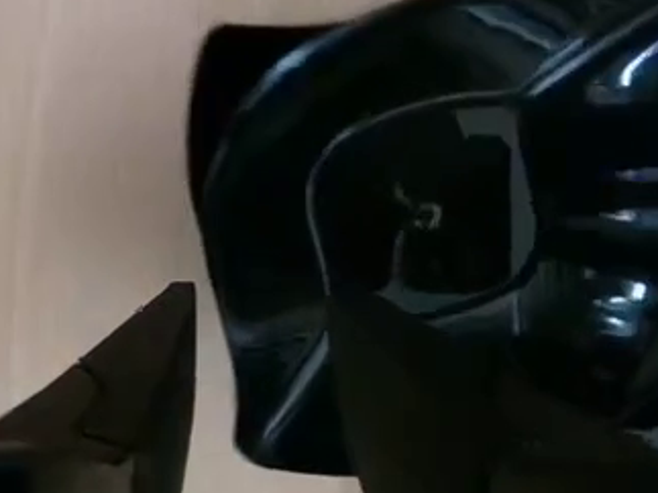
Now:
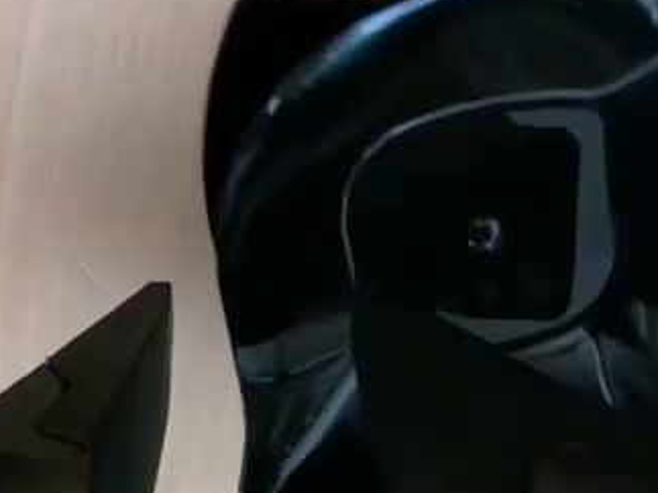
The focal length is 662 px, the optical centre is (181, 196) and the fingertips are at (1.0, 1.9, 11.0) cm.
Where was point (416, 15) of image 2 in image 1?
[354, 37]
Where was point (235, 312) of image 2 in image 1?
[218, 290]
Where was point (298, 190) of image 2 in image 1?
[262, 187]
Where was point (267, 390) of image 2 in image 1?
[249, 355]
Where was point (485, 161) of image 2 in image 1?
[423, 154]
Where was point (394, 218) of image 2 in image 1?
[342, 206]
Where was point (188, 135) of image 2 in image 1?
[175, 152]
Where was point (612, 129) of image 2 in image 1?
[522, 121]
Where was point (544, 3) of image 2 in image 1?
[457, 21]
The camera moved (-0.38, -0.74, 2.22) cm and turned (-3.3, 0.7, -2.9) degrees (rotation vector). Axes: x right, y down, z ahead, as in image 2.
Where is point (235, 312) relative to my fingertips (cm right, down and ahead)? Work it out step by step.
Match in image 1: (218, 290)
Lens distortion: small
With the camera's turn undone = (218, 290) rotated by (3.3, -0.7, 2.9) degrees = (206, 253)
Parallax in y = 253 - 312 = -59 px
Pixels from centre = 253 - 196 = 57 px
Depth = (focal length * move down - pixels from centre * move ahead) / parallax = (662 * (-0.74) - 57 * 2.22) / (-59) = (-489.88 - 126.54) / (-59) = -616.42 / (-59) = 10.4 cm
Right of the camera = (x - centre x) * depth / focal length = (235 - 181) * 10.4 / 662 = 0.8 cm
Down from the camera = (y - centre y) * depth / focal length = (312 - 196) * 10.4 / 662 = 1.8 cm
Offset = (right, down, depth) - fingertips = (0.8, 1.8, 10.4) - (1.0, 1.9, 11.0) = (-0.2, -0.1, -0.6) cm
Would the fingertips close on that exact spot? yes
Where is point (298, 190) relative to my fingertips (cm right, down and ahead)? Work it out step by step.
Match in image 1: (262, 187)
Lens distortion: small
With the camera's turn undone = (262, 187) rotated by (3.3, -0.7, 2.9) degrees = (255, 153)
Parallax in x = 255 - 298 = -43 px
Pixels from centre = 255 - 181 = 74 px
Depth = (focal length * move right - pixels from centre * move ahead) / parallax = (662 * (-0.38) - 74 * 2.22) / (-43) = (-251.56 - 164.28) / (-43) = -415.84 / (-43) = 9.7 cm
Right of the camera = (x - centre x) * depth / focal length = (298 - 181) * 9.7 / 662 = 1.7 cm
Down from the camera = (y - centre y) * depth / focal length = (190 - 196) * 9.7 / 662 = -0.1 cm
Offset = (right, down, depth) - fingertips = (1.7, -0.1, 9.7) - (1.0, 1.9, 11.0) = (0.7, -2.0, -1.3) cm
Would the fingertips close on that exact spot? no
